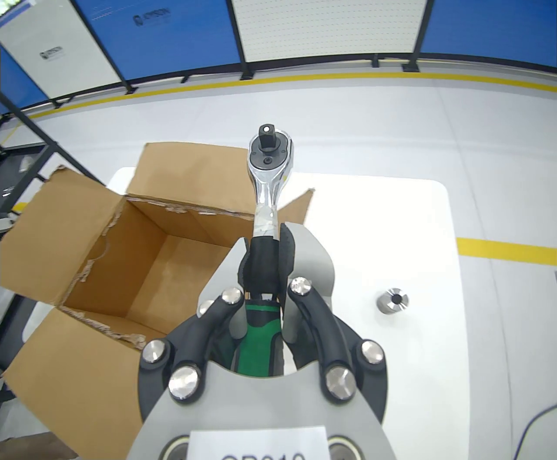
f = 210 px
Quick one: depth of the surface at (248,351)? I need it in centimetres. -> 9.6 centimetres
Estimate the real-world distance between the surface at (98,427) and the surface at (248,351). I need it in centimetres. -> 26.3 centimetres
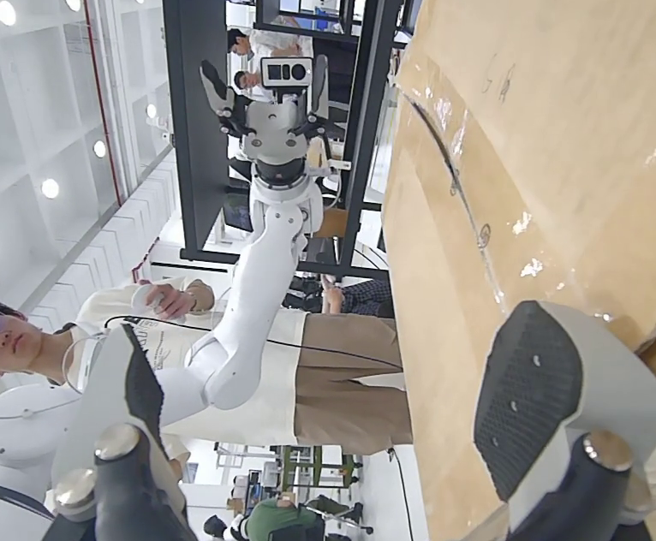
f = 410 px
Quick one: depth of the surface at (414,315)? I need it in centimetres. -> 23.7 centimetres
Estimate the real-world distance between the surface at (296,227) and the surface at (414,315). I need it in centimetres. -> 38.2 centimetres
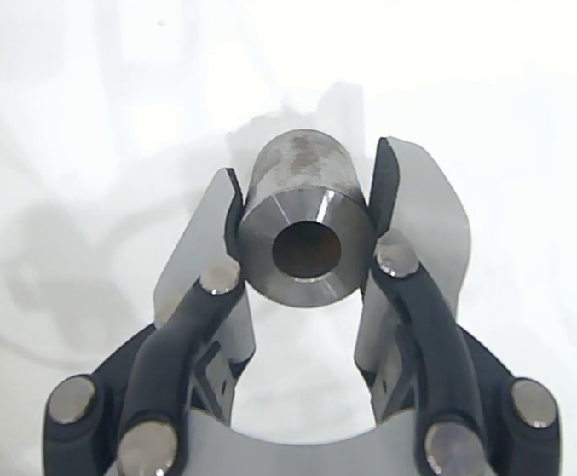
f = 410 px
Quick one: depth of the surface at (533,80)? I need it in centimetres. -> 13.1 centimetres
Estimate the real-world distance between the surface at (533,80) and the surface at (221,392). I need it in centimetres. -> 13.5 centimetres
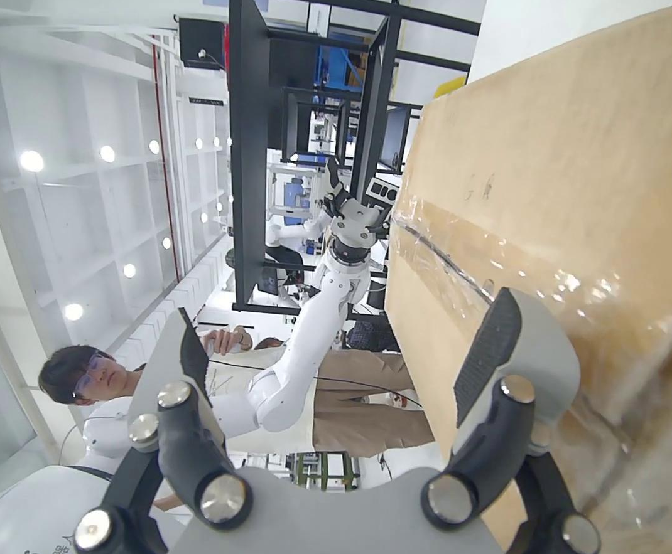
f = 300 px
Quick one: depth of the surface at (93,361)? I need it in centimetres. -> 97.9 centimetres
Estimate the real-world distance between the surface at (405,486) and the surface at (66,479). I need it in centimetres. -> 54.6 centimetres
